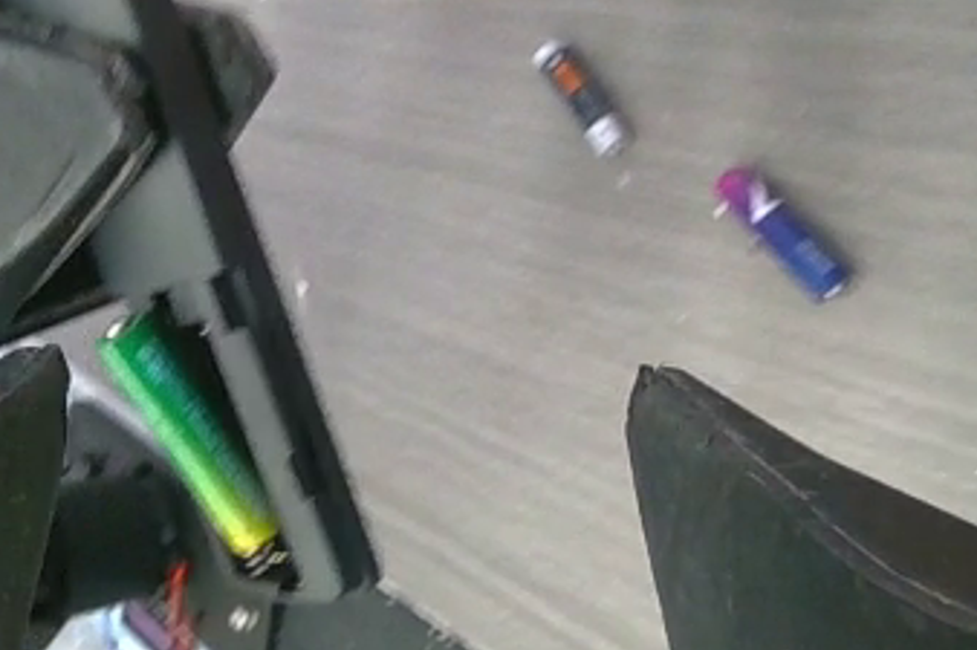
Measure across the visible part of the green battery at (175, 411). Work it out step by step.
Physical size: about 4.7 cm
Edges: (119, 325), (275, 564)
Size in pixels = sqrt((275 - 119)^2 + (564 - 325)^2) = 285 px
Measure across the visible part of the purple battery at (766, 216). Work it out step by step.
Physical size: about 4.3 cm
Edges: (725, 174), (840, 292)
Size in pixels = sqrt((840 - 725)^2 + (292 - 174)^2) = 165 px
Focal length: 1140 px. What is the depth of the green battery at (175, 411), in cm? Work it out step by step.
Distance = focal length * physical size / size in pixels = 1140 * 4.7 / 285 = 18.8 cm
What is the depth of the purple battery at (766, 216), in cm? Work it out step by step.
Distance = focal length * physical size / size in pixels = 1140 * 4.3 / 165 = 29.7 cm
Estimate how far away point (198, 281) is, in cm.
17.1
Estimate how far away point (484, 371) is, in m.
0.39
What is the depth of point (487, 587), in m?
0.39
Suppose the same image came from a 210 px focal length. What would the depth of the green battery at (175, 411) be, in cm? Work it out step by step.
Distance = focal length * physical size / size in pixels = 210 * 4.7 / 285 = 3.5 cm
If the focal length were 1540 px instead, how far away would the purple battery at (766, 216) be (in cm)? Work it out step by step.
Distance = focal length * physical size / size in pixels = 1540 * 4.3 / 165 = 40.1 cm
